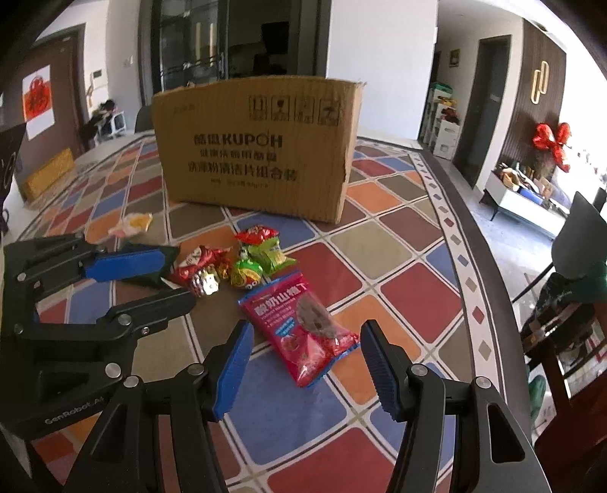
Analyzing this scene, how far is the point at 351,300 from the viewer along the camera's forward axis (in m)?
0.188

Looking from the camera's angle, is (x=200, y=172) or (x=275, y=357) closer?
(x=275, y=357)

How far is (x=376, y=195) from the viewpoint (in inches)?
12.23

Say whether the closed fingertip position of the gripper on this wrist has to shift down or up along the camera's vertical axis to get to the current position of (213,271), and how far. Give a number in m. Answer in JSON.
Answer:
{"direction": "up", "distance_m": 0.028}

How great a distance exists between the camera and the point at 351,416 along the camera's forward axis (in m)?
0.122

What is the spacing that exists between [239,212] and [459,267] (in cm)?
26.3

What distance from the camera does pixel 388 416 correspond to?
121 millimetres

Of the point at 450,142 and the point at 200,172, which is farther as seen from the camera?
the point at 450,142

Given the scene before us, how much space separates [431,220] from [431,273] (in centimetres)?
10.5

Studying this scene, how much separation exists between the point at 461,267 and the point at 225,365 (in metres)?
0.249

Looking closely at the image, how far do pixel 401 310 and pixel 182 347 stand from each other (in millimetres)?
177

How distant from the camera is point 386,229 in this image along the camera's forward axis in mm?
258

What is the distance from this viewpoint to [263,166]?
0.712 ft

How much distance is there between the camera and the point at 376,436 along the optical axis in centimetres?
11.1

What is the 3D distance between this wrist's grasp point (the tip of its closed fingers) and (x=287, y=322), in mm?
29

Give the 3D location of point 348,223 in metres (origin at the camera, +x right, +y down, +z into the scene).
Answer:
(0.047, -0.043, 0.262)

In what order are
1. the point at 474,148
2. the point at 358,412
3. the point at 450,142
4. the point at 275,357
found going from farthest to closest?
the point at 450,142
the point at 474,148
the point at 275,357
the point at 358,412

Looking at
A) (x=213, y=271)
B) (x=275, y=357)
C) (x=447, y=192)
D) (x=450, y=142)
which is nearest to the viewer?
(x=275, y=357)

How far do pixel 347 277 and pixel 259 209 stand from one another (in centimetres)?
12.9

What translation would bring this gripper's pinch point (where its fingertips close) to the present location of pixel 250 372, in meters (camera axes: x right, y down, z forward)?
(-0.039, 0.038, 0.012)

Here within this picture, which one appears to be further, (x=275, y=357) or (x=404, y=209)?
(x=404, y=209)

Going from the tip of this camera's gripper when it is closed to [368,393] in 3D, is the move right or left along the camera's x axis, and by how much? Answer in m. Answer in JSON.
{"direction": "right", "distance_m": 0.040}

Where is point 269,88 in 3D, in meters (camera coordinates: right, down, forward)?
(-0.032, -0.148, 0.158)

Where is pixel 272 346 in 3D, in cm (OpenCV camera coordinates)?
(-2.3, 5.6, 14.8)

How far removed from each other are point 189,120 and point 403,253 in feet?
0.875

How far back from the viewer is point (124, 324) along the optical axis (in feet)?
0.259

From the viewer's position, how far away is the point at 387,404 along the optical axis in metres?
0.072
